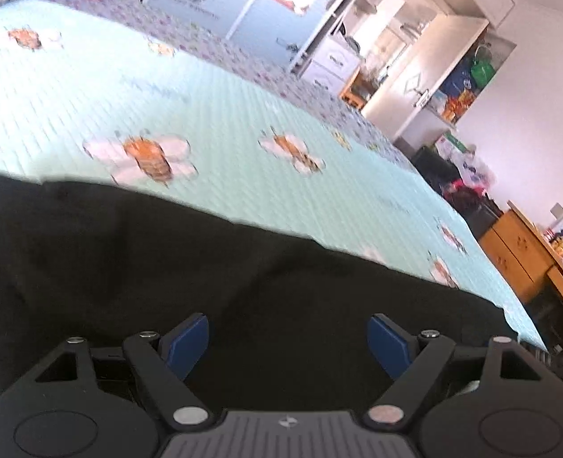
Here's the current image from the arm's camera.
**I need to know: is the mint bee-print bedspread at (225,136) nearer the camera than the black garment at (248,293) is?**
No

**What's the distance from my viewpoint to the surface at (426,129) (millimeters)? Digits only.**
2655

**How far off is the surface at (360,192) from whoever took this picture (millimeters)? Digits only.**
671

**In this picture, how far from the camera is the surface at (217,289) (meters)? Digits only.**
0.233

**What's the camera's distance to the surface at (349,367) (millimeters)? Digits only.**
260

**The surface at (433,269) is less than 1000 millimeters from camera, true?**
Yes

